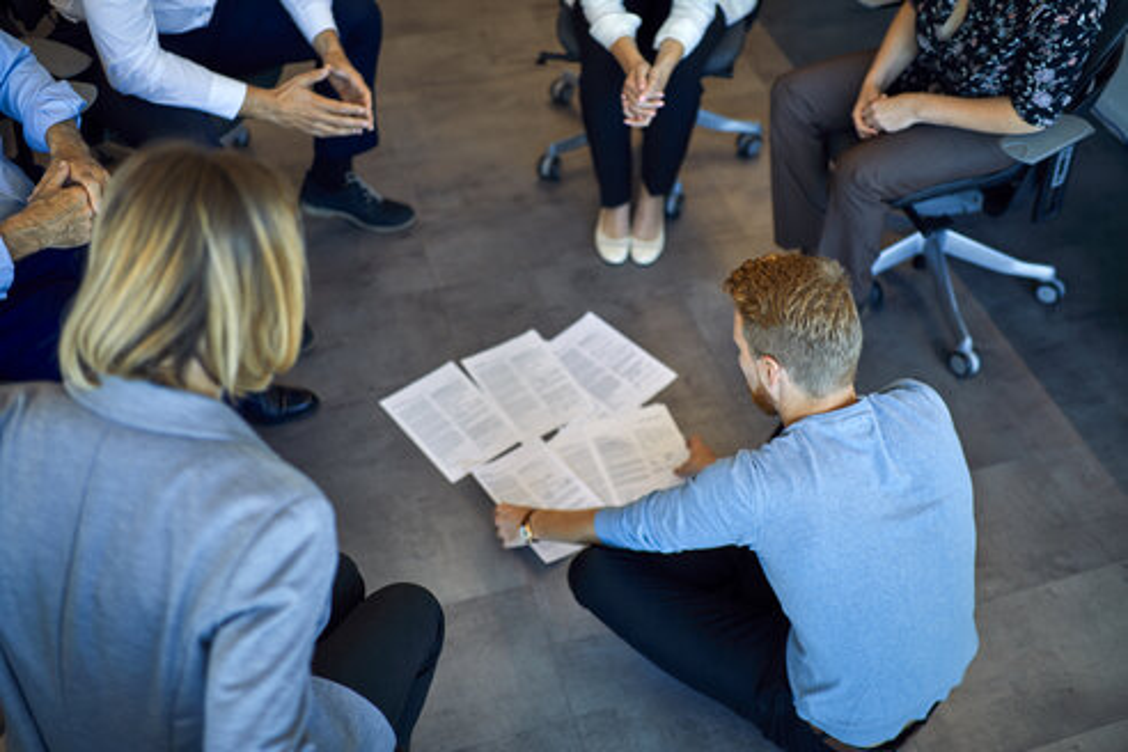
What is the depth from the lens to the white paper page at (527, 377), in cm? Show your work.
Edge pixels: (498, 344), (561, 427)
Physical size across the view ~ 27.3 cm
Size in the image = sqrt((561 - 498)**2 + (427 - 344)**2) = 104 px
Focal length ~ 930 px
Distance = focal length * physical size / size in the image = 930 * 27.3 / 104 = 244.1 cm
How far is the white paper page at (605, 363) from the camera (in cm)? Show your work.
Edge pixels: (579, 317), (645, 404)
Physical size across the view ~ 28.9 cm
Size in the image = sqrt((645 - 579)**2 + (404 - 317)**2) = 109 px
Distance = focal length * physical size / size in the image = 930 * 28.9 / 109 = 246.6 cm
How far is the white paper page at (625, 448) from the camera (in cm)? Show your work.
Edge pixels: (568, 468), (684, 436)
Physical size across the view ~ 29.4 cm
Size in the image = sqrt((684 - 568)**2 + (468 - 436)**2) = 120 px
Distance = focal length * physical size / size in the image = 930 * 29.4 / 120 = 227.8 cm
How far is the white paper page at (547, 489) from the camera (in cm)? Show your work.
Edge pixels: (502, 455), (579, 550)
Physical size across the view ~ 29.3 cm
Size in the image = sqrt((579 - 502)**2 + (550 - 455)**2) = 122 px
Distance = focal length * physical size / size in the image = 930 * 29.3 / 122 = 223.4 cm
